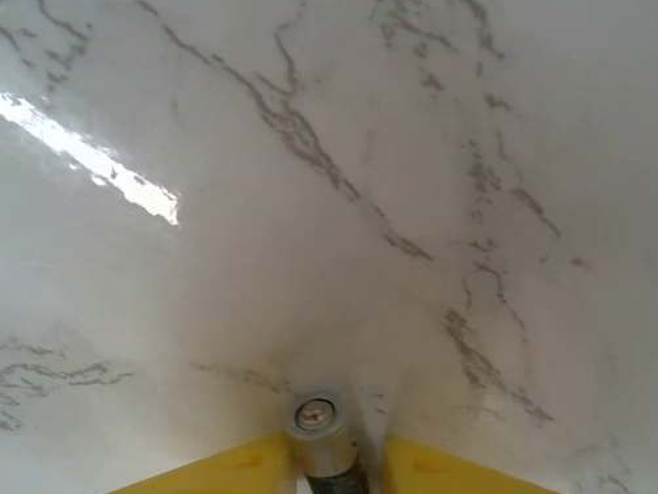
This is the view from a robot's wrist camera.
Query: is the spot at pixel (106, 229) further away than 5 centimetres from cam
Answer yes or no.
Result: Yes
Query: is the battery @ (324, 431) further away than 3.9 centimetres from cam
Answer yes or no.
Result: Yes
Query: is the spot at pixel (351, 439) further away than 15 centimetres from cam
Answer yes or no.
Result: No
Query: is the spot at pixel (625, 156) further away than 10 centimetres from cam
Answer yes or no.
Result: No
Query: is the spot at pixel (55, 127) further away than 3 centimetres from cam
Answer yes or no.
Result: Yes
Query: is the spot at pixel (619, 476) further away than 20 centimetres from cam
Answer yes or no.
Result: No
